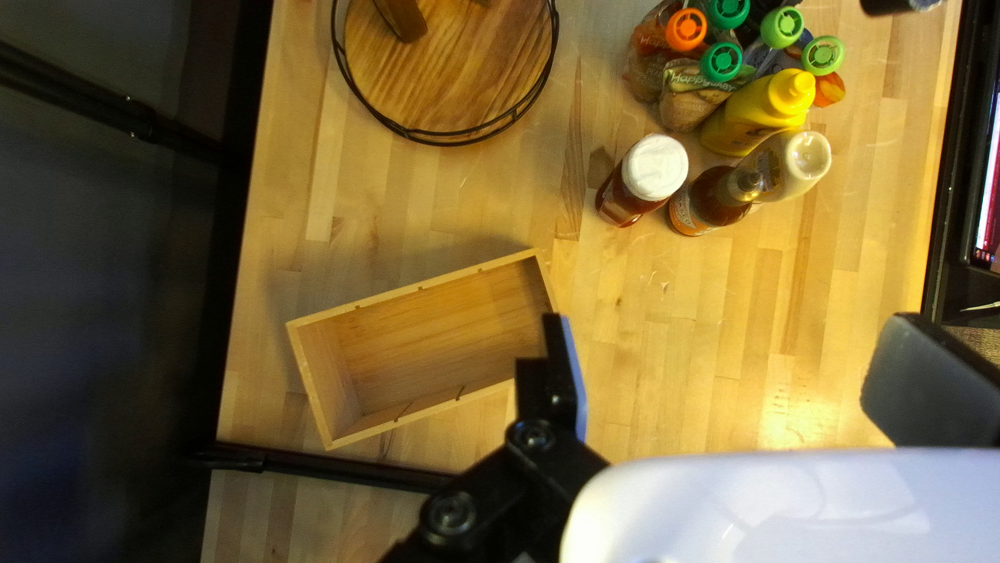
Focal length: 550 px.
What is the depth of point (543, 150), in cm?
61.7
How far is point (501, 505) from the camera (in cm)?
9.7
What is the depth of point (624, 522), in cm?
7.2
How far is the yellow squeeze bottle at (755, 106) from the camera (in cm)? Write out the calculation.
True size ≈ 5.3 cm
Endpoints: (745, 86), (771, 135)
Size in pixels = √((771 - 745)² + (135 - 86)²) = 55 px
Depth = focal length · true size / size in pixels = 550 · 5.3 / 55 = 53.0 cm
